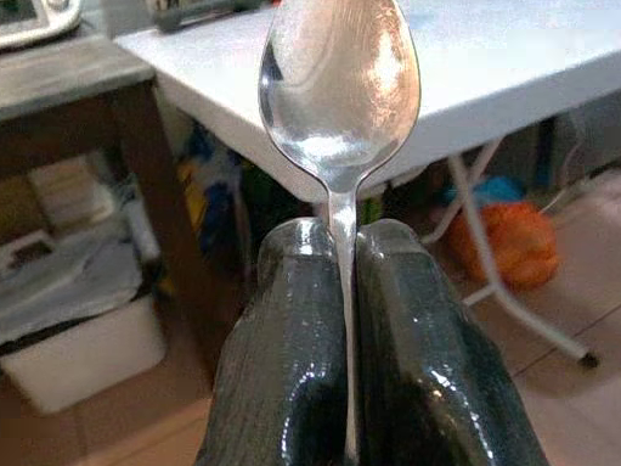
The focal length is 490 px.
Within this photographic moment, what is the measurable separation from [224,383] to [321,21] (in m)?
0.091

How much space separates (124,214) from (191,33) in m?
0.549

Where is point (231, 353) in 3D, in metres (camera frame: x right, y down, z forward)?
(-0.011, 0.016, 0.066)

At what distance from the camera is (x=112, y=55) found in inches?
28.47

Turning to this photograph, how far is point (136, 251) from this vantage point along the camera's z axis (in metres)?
1.134

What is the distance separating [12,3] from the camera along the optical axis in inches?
33.81

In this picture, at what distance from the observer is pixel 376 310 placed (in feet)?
0.239

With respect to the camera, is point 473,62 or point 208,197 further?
point 208,197

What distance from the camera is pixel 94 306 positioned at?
983 mm

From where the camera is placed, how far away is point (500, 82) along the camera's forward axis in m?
0.400

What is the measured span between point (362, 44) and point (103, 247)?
3.671ft

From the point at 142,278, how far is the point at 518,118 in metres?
0.855

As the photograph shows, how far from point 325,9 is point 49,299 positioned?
1039 mm

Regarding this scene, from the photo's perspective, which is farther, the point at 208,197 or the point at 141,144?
the point at 208,197

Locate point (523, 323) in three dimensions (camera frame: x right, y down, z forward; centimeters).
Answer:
(42.9, 18.1, 102.0)

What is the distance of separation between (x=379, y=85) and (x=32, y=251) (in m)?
1.150

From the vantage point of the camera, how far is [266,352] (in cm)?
6.2

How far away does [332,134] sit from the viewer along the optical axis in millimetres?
114

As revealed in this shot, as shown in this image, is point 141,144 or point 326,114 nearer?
point 326,114

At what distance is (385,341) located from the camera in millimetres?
67

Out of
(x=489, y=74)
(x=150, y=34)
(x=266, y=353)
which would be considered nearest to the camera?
(x=266, y=353)

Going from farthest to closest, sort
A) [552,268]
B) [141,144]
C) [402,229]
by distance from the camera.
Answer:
[552,268]
[141,144]
[402,229]

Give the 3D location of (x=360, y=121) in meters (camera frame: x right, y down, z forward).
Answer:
(0.011, -0.026, 0.114)
